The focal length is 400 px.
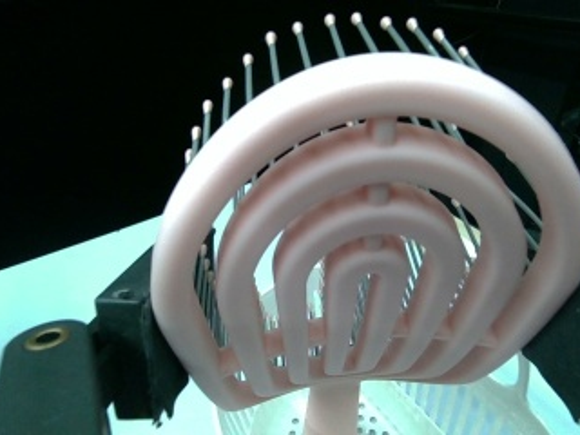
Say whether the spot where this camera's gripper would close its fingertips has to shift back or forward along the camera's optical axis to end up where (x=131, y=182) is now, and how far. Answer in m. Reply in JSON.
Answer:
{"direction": "forward", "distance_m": 0.766}

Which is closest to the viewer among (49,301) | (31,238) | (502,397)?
(502,397)

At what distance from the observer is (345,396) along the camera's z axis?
12.9cm

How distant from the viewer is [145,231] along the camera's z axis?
18.14 inches

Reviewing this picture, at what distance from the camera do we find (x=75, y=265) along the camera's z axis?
0.422 metres

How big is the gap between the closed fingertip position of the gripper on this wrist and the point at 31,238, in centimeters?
87.8

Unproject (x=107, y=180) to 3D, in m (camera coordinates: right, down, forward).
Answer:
(-0.380, -0.078, 0.851)

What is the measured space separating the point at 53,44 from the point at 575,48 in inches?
45.06

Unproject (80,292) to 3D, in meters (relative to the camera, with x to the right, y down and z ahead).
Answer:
(-0.199, 0.072, 0.388)

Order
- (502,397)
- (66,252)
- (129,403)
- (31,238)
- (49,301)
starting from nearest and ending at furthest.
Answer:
(129,403) → (502,397) → (49,301) → (66,252) → (31,238)

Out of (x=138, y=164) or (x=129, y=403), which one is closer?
(x=129, y=403)

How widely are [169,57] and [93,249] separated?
1.756 feet

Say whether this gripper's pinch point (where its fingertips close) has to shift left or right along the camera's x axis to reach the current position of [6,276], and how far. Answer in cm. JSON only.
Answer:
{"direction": "left", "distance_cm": 30.2}

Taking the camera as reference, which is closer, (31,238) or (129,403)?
(129,403)

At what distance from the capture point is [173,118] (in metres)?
0.879

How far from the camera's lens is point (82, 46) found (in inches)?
29.23

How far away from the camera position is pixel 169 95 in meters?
0.859

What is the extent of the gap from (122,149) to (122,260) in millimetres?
491

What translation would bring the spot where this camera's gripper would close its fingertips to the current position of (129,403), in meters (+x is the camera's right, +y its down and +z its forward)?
(-0.045, 0.027, -0.040)

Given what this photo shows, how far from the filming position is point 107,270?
1.347 ft

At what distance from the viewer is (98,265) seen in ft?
1.374

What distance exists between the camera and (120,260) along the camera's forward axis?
423 millimetres

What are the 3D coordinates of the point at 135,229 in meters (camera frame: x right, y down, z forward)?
(-0.178, 0.014, 0.467)

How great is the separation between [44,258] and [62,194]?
17.06 inches

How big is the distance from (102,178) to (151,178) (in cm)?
9.8

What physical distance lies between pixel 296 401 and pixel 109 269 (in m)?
0.247
